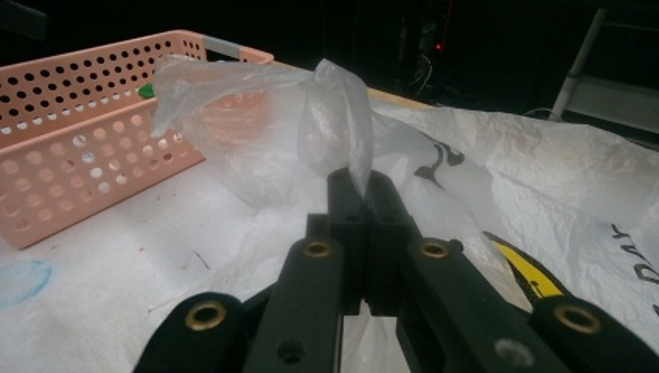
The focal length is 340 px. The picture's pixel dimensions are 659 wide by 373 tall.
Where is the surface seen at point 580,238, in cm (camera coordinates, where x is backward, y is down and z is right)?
(-24.1, 3.8, 18.1)

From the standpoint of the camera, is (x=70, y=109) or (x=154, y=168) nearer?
(x=154, y=168)

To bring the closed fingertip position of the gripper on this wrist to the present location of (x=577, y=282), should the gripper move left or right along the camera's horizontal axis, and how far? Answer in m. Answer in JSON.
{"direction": "right", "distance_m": 0.154}

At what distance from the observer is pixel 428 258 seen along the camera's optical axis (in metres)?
0.071

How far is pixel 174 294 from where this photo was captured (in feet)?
0.743

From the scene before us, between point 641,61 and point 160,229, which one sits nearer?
point 160,229

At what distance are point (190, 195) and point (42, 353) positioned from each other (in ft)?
0.495

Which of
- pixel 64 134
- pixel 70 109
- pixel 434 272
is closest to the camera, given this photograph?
pixel 434 272

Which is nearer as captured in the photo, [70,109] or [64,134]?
[64,134]

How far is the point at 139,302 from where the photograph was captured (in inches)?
8.75

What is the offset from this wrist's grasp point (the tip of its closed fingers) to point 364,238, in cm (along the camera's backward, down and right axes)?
(2.8, 0.6, 0.0)

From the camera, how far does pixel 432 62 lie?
5.972ft

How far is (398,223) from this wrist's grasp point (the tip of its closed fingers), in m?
0.032

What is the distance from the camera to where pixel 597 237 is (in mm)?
241

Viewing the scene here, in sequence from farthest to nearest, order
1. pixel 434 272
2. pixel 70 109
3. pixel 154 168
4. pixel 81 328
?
1. pixel 70 109
2. pixel 154 168
3. pixel 81 328
4. pixel 434 272

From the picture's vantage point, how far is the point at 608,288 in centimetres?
21.6

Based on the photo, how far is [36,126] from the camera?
0.395 meters

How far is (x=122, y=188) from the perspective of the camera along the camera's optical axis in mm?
300

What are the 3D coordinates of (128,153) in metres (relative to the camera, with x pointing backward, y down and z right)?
(-0.289, -0.029, -0.172)

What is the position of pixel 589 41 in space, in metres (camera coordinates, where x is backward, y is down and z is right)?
(-1.232, -0.534, 0.959)

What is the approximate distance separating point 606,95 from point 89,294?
168.0 centimetres

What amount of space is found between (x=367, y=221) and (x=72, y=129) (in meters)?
0.262

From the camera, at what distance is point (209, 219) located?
0.284 m

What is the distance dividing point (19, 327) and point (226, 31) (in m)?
1.434

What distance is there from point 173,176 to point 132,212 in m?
0.054

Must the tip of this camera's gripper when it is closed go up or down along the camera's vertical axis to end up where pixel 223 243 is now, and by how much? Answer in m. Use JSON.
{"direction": "down", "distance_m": 0.038}

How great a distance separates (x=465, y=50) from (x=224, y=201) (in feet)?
5.623
